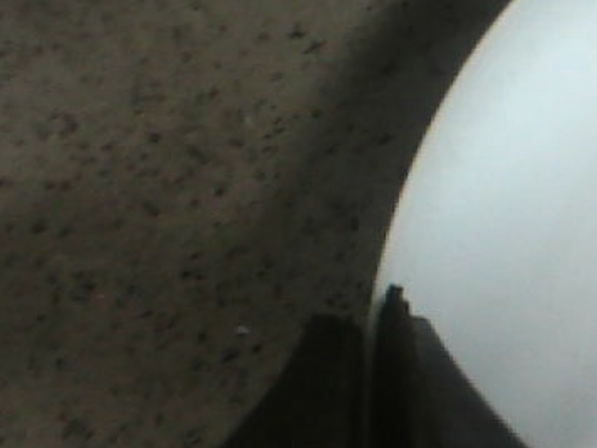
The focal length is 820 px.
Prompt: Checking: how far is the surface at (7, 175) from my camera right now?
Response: Approximately 15.5 centimeters.

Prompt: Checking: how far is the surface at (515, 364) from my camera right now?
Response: Approximately 15.9 centimeters.

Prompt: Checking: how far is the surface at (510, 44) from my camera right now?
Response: Approximately 15.2 centimeters.

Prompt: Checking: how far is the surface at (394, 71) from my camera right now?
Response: Approximately 16.4 centimeters.

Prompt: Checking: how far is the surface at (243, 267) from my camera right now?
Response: Approximately 16.0 centimeters.

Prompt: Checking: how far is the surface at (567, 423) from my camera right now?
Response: Approximately 16.2 centimeters.

